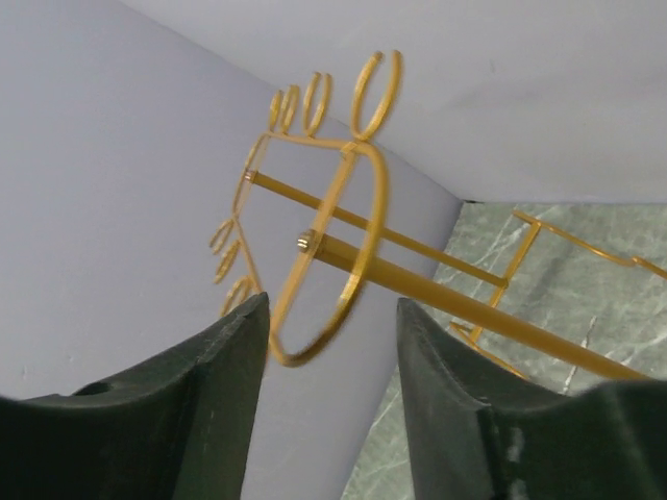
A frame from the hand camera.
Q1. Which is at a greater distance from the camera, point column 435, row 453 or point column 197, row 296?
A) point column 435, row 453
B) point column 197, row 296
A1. B) point column 197, row 296

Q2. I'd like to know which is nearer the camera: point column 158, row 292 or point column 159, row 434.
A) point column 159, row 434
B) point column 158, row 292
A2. A) point column 159, row 434

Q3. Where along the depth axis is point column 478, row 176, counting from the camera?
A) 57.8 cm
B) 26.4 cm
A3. A) 57.8 cm

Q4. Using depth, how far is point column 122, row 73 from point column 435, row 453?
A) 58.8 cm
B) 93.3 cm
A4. A) 58.8 cm

